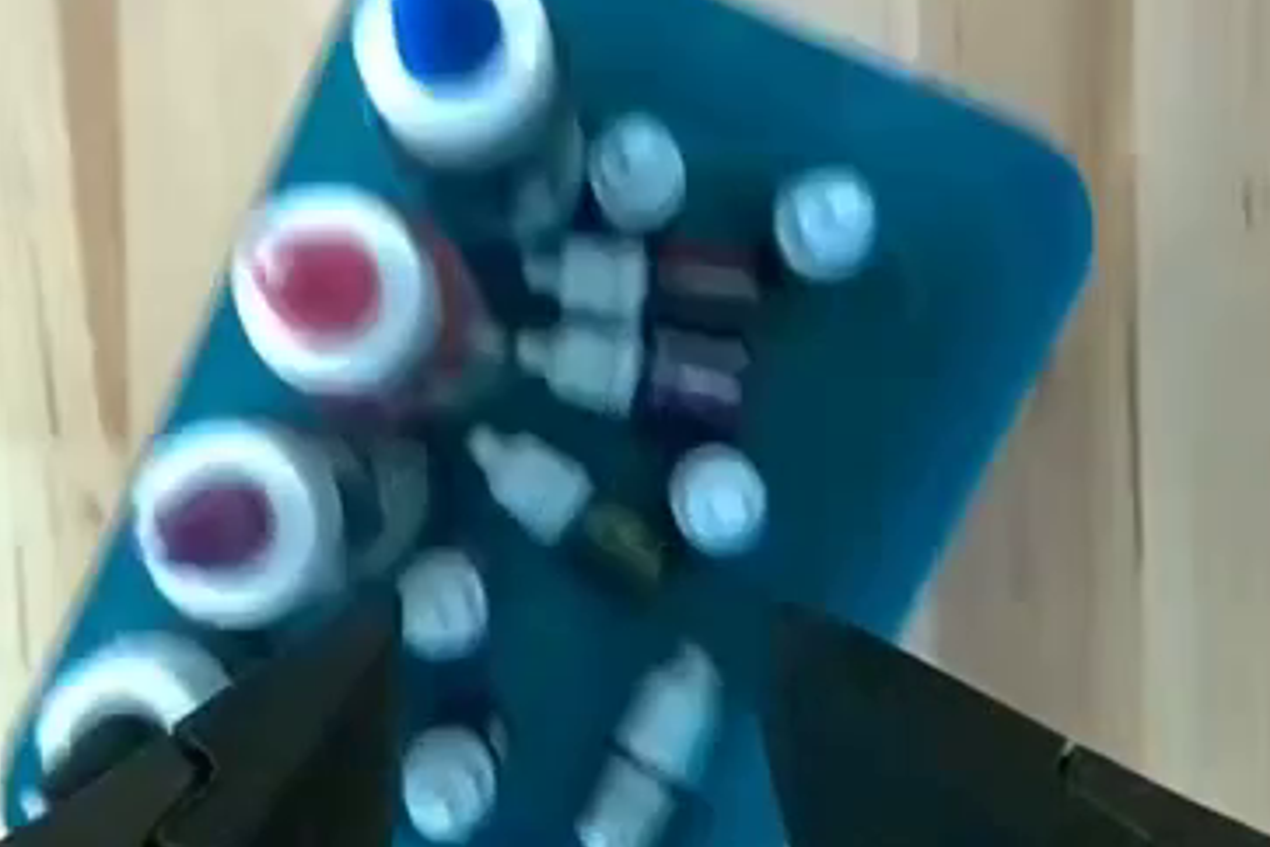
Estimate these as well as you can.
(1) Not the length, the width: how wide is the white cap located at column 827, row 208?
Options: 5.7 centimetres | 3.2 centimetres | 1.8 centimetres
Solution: 1.8 centimetres
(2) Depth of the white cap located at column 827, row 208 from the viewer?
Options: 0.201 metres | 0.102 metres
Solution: 0.201 metres
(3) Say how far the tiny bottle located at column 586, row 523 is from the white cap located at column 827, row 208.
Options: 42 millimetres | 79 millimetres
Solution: 79 millimetres
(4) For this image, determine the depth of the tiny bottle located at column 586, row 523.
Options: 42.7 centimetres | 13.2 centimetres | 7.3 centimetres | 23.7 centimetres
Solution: 23.7 centimetres
